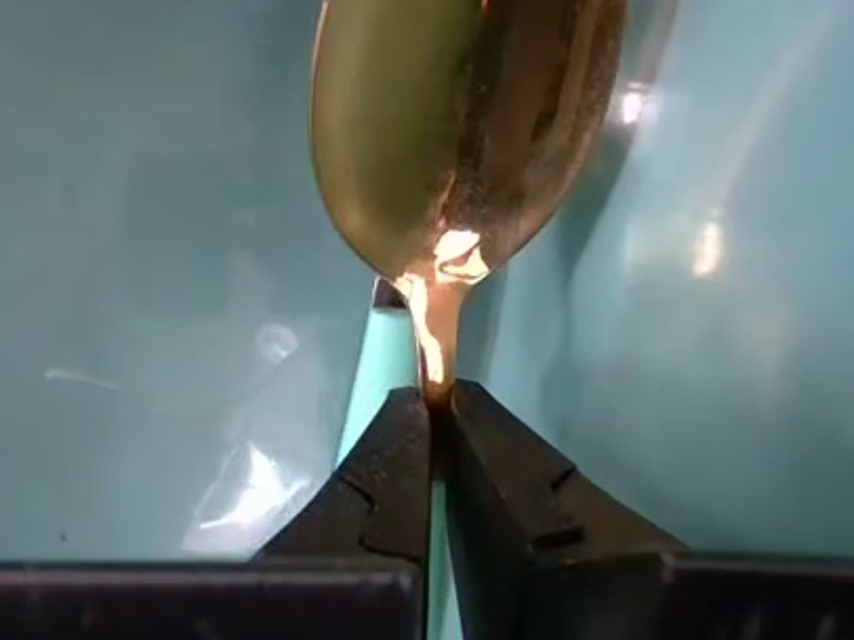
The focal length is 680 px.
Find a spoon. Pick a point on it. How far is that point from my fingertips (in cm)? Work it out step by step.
Where the fingertips would meet: pixel (424, 413), depth ≈ 11.0 cm
Spoon: pixel (474, 3), depth ≈ 8.8 cm
Ahead = object depth - fingertip depth = 8.8 - 11.0 = -2.2 cm
Right of the fingertips ≈ 0.5 cm
Down from the fingertips ≈ -5.7 cm
Total distance = √(ahead² + right² + down²) = √((-2.2)² + 0.5² + (-5.7)²) = 6.1 cm
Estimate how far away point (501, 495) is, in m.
0.069
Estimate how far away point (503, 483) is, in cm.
7.2
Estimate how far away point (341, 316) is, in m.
0.149
